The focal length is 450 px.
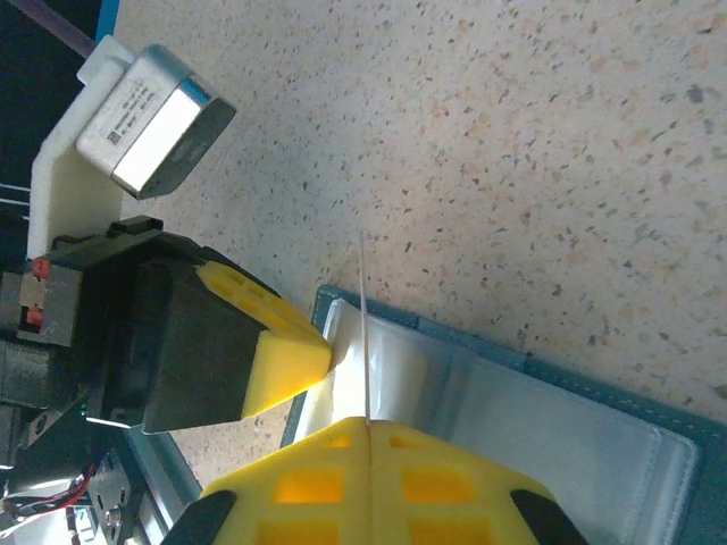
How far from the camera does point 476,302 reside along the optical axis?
0.494 ft

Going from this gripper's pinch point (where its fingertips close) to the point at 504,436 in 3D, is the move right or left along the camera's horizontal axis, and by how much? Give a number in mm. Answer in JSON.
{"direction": "right", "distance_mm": 42}

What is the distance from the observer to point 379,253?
0.597ft

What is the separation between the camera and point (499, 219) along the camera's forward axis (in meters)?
0.15

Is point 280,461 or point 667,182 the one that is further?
point 667,182

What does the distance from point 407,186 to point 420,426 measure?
0.296 ft

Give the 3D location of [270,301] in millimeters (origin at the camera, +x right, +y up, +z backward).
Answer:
(-39, -10, -183)

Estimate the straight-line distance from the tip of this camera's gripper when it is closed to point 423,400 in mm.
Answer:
68

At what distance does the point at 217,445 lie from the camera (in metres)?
0.26

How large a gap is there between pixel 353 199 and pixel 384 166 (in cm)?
2.1

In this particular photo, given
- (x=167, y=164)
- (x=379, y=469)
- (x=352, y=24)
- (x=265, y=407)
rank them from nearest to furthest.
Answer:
(x=379, y=469)
(x=167, y=164)
(x=265, y=407)
(x=352, y=24)

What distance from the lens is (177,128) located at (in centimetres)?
12.9

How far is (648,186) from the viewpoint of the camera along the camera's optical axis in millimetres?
118

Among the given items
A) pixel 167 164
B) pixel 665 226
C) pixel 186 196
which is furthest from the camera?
pixel 186 196

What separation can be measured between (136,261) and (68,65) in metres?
0.56

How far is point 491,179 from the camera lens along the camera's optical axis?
150 millimetres

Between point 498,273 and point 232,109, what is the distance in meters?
0.11

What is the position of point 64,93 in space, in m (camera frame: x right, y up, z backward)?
(-0.384, 0.234, -0.562)

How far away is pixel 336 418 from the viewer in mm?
184

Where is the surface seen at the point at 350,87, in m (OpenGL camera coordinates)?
(-0.007, 0.086, -0.201)

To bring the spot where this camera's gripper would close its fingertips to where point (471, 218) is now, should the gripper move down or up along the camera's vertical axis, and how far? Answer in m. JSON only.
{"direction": "up", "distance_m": 0.055}

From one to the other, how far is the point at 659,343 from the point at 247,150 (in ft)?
0.73

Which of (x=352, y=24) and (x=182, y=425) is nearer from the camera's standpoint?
(x=182, y=425)

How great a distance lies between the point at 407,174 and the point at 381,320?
0.06 m

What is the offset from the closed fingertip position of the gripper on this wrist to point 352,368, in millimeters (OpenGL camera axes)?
(-6, -2, -86)

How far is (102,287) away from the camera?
13.4cm

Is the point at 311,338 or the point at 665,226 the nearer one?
the point at 665,226
